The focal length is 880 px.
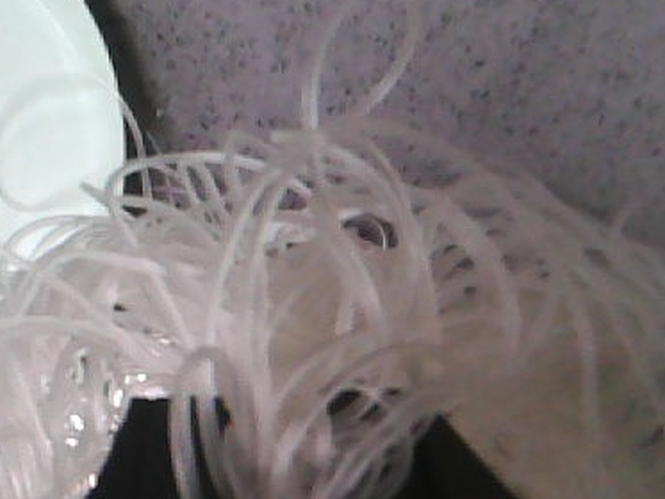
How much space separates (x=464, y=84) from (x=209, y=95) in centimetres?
8.0

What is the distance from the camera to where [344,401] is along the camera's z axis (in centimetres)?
10.7

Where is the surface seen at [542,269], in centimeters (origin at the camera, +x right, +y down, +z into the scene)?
(6.1, 0.6, 26.5)

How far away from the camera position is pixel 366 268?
0.433 feet

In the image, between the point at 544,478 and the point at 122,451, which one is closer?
the point at 122,451

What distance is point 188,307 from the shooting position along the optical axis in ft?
0.45

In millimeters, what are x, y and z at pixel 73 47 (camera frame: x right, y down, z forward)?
(-80, -62, 264)

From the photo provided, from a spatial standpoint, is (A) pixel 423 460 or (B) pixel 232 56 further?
(B) pixel 232 56

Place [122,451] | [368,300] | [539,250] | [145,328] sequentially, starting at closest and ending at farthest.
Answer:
[122,451], [368,300], [145,328], [539,250]

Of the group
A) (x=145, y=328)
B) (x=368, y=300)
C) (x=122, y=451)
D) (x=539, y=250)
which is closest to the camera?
(x=122, y=451)

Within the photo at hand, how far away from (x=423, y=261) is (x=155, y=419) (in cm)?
5.1

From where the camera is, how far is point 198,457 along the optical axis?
0.10m

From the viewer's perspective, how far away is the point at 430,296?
0.13 m

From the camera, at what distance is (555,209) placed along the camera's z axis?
0.27m

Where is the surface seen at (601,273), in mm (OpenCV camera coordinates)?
(79, 7, 269)

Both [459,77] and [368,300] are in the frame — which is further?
[459,77]

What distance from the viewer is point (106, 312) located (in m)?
0.16

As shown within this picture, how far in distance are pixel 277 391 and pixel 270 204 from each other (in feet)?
0.11

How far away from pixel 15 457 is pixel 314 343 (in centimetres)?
8.8

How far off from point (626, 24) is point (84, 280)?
196 mm

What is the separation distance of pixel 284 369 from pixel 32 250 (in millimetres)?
166

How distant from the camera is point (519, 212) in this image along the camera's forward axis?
27.0 centimetres

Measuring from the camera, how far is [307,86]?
0.28 meters
